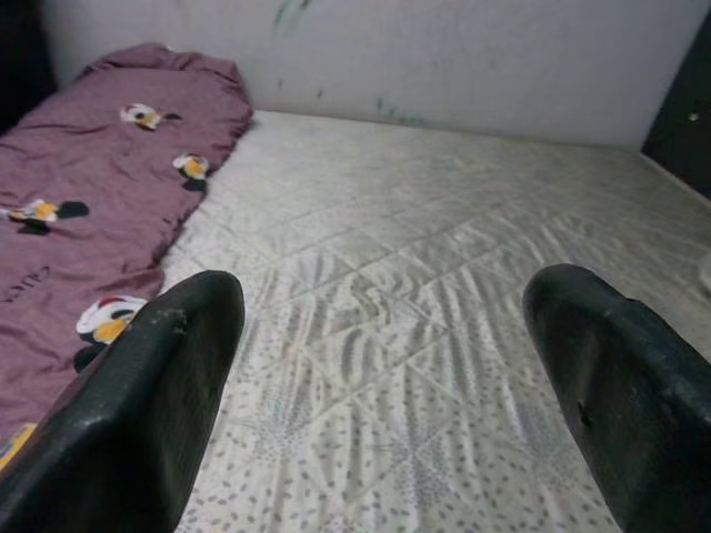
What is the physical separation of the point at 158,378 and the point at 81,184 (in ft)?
3.004

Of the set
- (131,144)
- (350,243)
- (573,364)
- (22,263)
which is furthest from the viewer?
(131,144)

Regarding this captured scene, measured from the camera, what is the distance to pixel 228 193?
2.971 ft

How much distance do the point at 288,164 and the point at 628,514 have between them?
103.2 cm

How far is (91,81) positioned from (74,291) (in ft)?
2.616

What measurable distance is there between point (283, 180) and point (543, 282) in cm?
92.3

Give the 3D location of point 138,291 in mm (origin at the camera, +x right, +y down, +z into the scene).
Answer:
(-301, 36, 622)

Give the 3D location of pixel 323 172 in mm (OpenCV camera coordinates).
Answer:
(-77, -210, 1030)

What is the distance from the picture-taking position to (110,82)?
1142 mm

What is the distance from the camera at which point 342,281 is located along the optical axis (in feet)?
2.330

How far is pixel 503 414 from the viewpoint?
0.530 m

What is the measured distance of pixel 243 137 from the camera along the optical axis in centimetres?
115.5

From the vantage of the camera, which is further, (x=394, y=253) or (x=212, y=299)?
(x=394, y=253)

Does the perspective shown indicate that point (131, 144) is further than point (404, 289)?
Yes

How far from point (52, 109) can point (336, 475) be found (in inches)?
41.62

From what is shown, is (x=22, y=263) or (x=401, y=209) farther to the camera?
(x=401, y=209)

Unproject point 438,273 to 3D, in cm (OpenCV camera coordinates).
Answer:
(13.4, 1.4, 75.5)

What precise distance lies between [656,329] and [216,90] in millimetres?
1277

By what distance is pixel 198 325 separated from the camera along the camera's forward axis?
7.6 centimetres

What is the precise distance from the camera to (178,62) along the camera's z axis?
122.9cm

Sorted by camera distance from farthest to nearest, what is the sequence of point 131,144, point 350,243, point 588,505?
1. point 131,144
2. point 350,243
3. point 588,505

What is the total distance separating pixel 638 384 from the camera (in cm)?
6.4

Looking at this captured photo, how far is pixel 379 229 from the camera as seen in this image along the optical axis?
851mm
